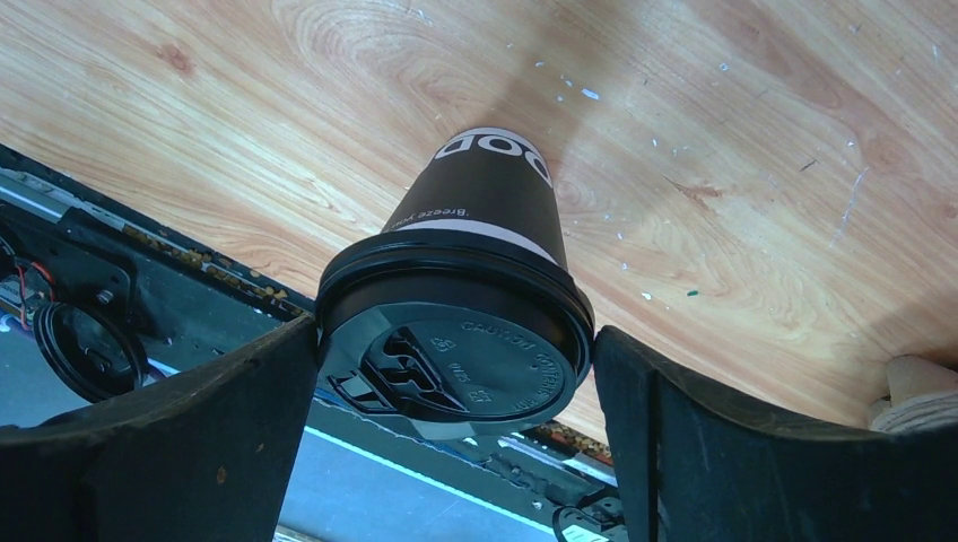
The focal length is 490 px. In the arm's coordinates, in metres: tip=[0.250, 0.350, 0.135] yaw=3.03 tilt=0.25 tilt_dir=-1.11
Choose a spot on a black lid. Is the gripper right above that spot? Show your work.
Black lid: pixel (453, 316)
Going straight down, the gripper lands at: (454, 326)
Error right in the image ≈ 0.002 m
Error up in the image ≈ 0.016 m
Image right, in the arm's axes = (cos(yaw), sin(yaw)) = (cos(3.03), sin(3.03)) = (-0.994, 0.111)
Image up, in the arm's axes = (-sin(yaw), cos(yaw)) = (-0.111, -0.994)
Move = error right × image right + error up × image up = 0.002 × (-0.994, 0.111) + 0.016 × (-0.111, -0.994) = (-0.004, -0.016) m
Target = tip + move = (0.250, 0.350) + (-0.004, -0.016) = (0.246, 0.334) m
Distance to move = √((-0.004)² + (-0.016)²) = 0.016 m
Lined up (within 0.02 m)? 0.016 < 0.02, so yes
